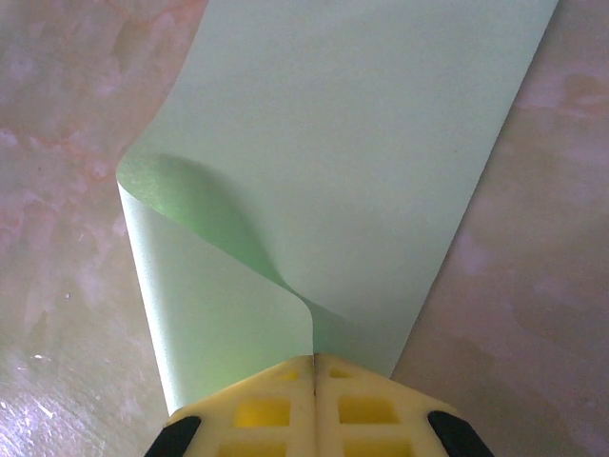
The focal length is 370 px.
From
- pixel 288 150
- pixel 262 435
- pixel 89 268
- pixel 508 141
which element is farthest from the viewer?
pixel 89 268

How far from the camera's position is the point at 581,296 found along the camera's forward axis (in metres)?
0.077

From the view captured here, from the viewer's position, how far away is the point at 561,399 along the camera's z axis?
0.252 feet

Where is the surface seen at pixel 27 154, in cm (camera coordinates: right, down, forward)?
(-11.7, -3.1, 15.3)

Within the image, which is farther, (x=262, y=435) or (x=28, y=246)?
(x=28, y=246)

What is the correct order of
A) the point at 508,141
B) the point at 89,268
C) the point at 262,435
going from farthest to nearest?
1. the point at 89,268
2. the point at 508,141
3. the point at 262,435

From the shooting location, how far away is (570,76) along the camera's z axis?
0.081 m

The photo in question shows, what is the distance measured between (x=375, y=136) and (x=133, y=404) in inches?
4.47

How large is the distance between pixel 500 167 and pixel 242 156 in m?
0.070

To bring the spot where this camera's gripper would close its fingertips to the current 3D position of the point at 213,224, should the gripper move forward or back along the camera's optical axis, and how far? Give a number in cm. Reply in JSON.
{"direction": "forward", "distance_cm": 2.0}

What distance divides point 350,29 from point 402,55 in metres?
0.017

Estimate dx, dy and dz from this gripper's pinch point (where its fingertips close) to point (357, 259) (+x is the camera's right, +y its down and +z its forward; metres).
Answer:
(0.011, -0.029, 0.003)

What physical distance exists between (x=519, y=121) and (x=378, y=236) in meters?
0.042

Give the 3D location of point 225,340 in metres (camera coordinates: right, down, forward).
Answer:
(-0.024, 0.033, 0.108)

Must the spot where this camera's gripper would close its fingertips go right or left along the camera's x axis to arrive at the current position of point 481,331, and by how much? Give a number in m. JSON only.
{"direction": "right", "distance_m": 0.038}

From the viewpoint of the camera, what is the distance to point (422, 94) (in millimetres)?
93

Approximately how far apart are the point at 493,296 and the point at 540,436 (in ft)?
0.099

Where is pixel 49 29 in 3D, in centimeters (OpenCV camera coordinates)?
(-10.8, -8.4, 15.4)

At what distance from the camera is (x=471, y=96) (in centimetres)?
8.8

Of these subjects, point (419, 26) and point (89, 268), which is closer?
point (419, 26)

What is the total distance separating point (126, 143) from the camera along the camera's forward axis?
0.431ft

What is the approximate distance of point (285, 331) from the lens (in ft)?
0.332

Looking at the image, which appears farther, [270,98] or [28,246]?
[28,246]

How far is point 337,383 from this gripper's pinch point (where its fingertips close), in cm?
1.9

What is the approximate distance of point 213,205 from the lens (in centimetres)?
11.4

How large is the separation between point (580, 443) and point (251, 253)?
0.285 ft

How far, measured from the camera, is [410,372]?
0.089m
